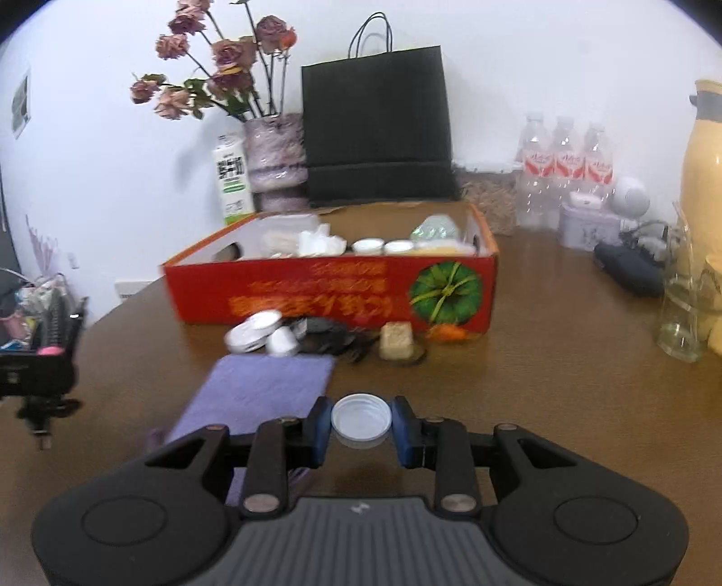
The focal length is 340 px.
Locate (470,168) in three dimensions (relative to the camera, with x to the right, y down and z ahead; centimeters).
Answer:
(16.7, -24.0, 45.7)

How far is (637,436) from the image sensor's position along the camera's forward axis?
15.0cm

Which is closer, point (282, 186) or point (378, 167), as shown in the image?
point (378, 167)

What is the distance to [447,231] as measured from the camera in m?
0.384

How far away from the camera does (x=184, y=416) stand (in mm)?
202

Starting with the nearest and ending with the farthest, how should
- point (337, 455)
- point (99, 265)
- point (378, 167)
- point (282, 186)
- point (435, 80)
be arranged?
point (337, 455) → point (435, 80) → point (378, 167) → point (282, 186) → point (99, 265)

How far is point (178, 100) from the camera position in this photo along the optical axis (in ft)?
1.401

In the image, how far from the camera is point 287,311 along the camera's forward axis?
292 mm

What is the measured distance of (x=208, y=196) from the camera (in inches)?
29.46

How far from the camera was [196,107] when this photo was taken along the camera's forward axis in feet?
1.534

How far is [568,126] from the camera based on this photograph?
431mm

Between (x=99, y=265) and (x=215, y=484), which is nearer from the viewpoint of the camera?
(x=215, y=484)

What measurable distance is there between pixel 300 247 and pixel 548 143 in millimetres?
458

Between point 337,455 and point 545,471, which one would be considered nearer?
point 545,471

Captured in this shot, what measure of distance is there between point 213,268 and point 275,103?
397mm

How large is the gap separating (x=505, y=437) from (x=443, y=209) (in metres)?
0.394

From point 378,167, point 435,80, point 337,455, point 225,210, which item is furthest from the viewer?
point 225,210

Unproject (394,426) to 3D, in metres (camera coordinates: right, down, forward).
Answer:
(0.012, 0.036, 0.117)

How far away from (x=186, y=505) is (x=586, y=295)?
390 millimetres

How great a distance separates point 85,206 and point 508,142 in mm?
1396

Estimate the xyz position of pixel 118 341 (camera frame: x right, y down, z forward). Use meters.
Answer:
(-0.286, 0.019, 0.319)

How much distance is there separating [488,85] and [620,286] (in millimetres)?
414

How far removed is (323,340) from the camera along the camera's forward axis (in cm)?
26.3
